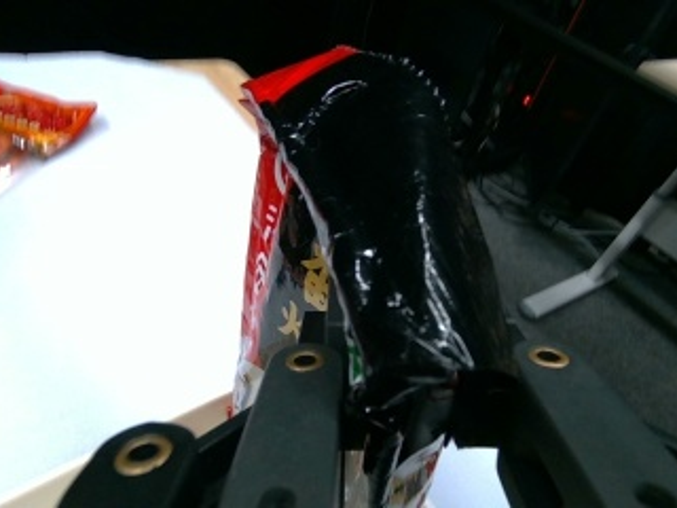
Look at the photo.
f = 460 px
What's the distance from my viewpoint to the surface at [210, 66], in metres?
0.640 m

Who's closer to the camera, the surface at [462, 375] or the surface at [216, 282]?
the surface at [462, 375]

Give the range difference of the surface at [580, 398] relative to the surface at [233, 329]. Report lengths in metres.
-0.273 m

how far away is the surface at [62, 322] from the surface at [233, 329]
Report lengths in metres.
0.110 m

